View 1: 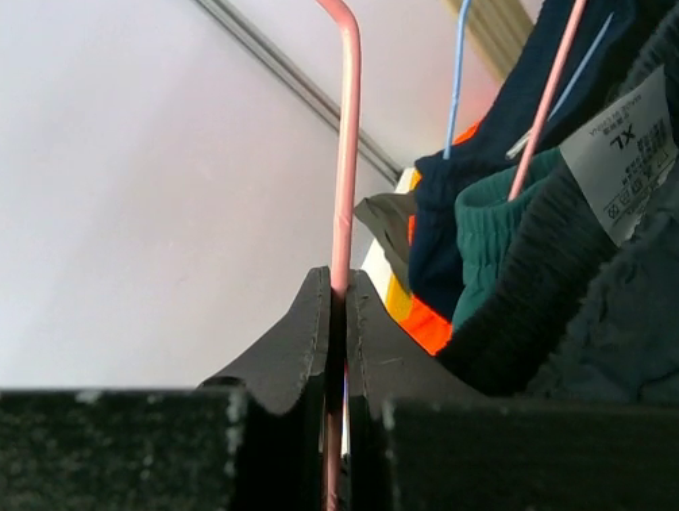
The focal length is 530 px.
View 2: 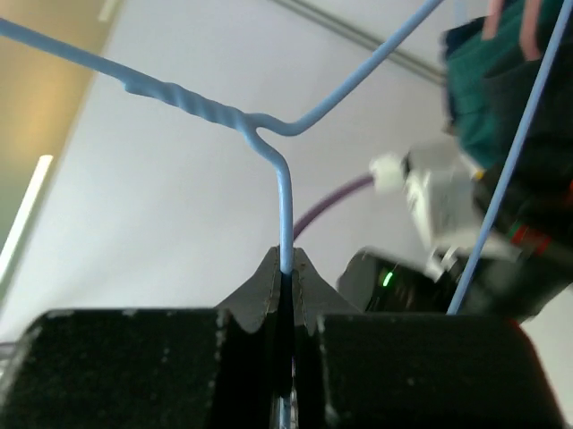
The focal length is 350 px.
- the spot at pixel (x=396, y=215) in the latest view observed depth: 0.95 m
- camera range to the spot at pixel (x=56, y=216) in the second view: 0.79 m
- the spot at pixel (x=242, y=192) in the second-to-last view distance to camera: 0.89 m
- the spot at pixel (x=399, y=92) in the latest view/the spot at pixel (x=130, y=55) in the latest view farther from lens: The spot at pixel (x=399, y=92) in the latest view
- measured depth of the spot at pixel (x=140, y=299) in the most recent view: 0.82 m
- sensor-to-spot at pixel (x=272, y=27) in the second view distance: 0.88 m
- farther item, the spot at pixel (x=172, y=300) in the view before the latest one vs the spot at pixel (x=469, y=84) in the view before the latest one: The spot at pixel (x=172, y=300) in the view before the latest one
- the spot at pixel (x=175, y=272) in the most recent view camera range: 0.84 m
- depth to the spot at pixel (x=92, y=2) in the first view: 0.74 m
